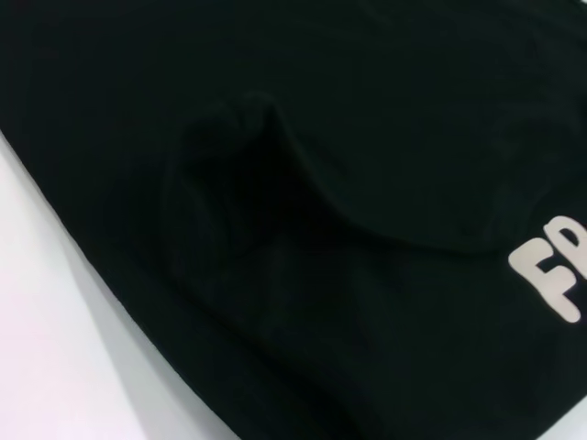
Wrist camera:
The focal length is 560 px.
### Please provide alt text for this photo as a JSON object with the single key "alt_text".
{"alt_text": "A dark piece of fabric with a raised fold and pale printed lettering, lying on a white surface."}

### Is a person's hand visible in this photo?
No, no person's hand is visible in this photo.

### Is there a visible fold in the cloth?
Yes, the cloth has a visible raised fold.

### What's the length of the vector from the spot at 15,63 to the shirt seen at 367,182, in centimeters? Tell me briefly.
roughly 19.0 cm

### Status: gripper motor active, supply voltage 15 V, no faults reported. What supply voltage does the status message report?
15 V

